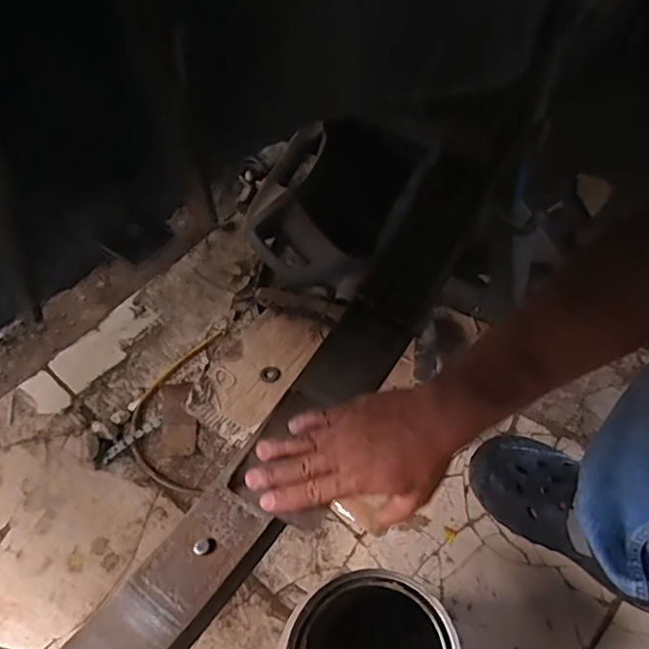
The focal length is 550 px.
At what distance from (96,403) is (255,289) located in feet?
0.96

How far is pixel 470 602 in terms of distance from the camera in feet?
1.97

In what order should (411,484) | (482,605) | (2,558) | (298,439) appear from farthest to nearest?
1. (2,558)
2. (482,605)
3. (298,439)
4. (411,484)

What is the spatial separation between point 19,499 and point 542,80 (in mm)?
794

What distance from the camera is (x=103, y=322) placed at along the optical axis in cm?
91.8

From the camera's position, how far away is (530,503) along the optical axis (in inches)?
24.09

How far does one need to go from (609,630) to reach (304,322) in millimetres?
566

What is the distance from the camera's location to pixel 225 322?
34.75 inches

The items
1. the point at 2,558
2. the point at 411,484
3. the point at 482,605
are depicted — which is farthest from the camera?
the point at 2,558

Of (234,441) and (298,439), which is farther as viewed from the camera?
(234,441)

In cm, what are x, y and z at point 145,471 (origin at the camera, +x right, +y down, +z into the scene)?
(-24.1, 20.0, 75.2)

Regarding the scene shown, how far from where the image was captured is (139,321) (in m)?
0.91

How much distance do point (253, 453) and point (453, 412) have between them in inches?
7.24

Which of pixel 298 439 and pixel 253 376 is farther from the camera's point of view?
pixel 253 376

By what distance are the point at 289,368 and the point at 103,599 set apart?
38.1cm

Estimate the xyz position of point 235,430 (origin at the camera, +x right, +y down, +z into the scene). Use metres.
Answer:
(-0.121, 0.148, 0.765)

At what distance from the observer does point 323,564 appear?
0.66 metres

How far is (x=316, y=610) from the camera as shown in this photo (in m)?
0.49

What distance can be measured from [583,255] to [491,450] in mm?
410

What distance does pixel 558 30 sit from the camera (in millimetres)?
467

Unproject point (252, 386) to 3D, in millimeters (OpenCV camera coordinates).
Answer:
(-103, 91, 801)

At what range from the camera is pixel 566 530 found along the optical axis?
0.57 metres
